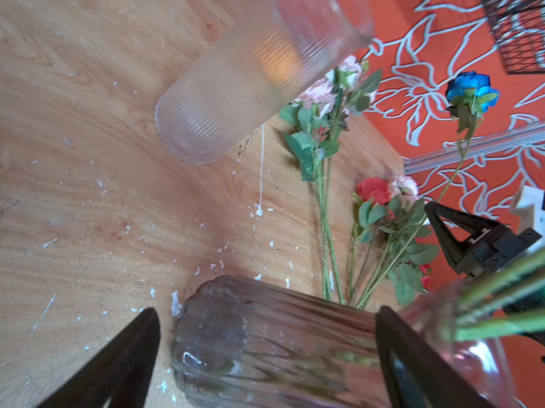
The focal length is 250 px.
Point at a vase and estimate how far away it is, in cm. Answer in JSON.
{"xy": [268, 347], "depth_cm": 15.6}
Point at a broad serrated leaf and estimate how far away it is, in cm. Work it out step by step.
Pixel: (421, 252)
Edges: (407, 253), (437, 254)
Size in pixels = sqrt((437 - 407)^2 + (254 - 253)^2) = 30 px
True size: about 5.9 cm
Distance = focal length * true size / size in pixels = 250 * 5.9 / 30 = 49.2 cm
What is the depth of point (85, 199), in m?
0.202
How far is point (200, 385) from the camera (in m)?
0.182
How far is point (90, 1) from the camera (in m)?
0.243
